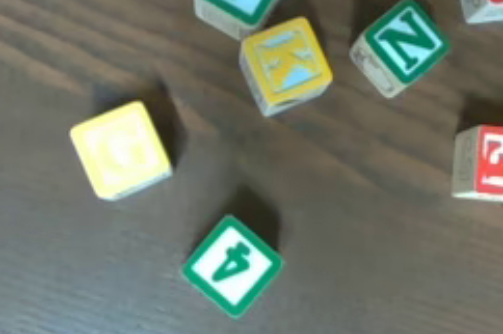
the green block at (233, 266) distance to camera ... 10.5in
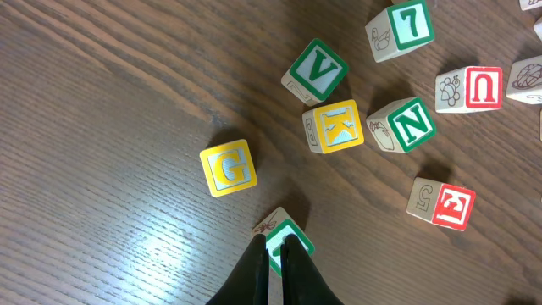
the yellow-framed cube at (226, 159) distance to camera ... 6.7in
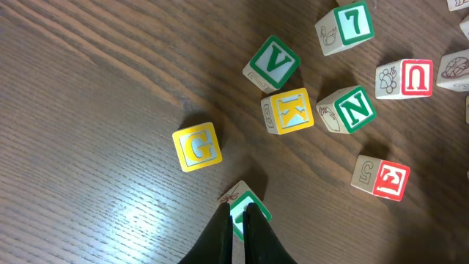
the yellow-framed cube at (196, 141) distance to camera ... 6.7in
